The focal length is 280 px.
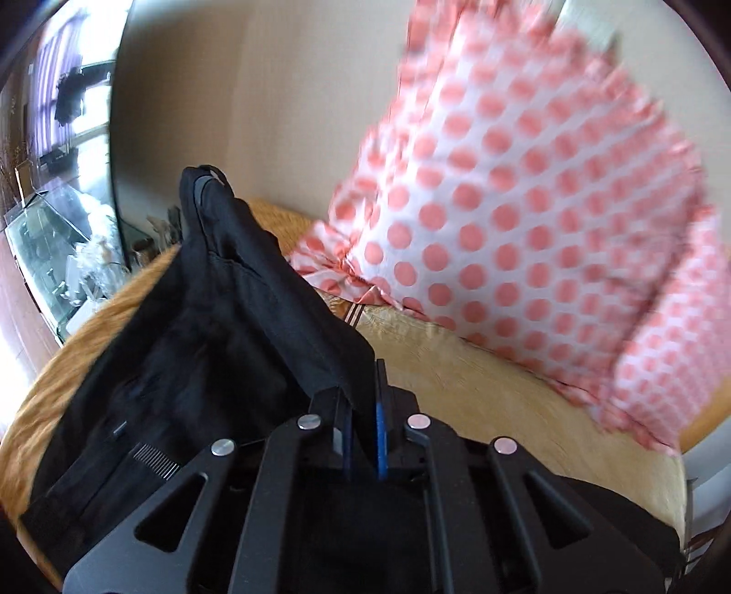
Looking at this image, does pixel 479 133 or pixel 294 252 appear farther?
pixel 294 252

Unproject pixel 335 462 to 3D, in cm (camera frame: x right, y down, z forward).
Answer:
(-0.7, 4.2, 6.3)

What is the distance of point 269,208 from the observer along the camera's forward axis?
1.368 ft

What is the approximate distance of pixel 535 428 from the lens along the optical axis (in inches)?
10.38

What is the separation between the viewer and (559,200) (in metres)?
0.235

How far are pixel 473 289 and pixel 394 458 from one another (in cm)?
26.4

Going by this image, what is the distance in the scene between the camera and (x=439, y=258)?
293 millimetres

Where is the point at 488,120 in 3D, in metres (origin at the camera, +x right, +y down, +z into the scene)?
(0.128, -0.185, 0.228)

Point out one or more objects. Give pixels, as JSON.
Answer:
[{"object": "black pants", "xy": [192, 328]}, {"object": "glass table", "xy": [50, 256]}]

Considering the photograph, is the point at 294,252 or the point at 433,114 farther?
the point at 294,252

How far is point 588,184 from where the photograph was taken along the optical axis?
21.8 centimetres

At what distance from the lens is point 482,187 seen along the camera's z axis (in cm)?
25.5

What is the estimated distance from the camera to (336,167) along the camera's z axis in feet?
1.324

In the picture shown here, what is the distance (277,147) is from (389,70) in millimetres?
226

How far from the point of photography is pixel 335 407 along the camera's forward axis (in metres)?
0.085

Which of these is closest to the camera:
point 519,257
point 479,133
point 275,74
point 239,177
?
point 479,133

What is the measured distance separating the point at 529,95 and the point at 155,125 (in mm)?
716

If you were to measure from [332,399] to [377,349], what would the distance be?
0.197 metres
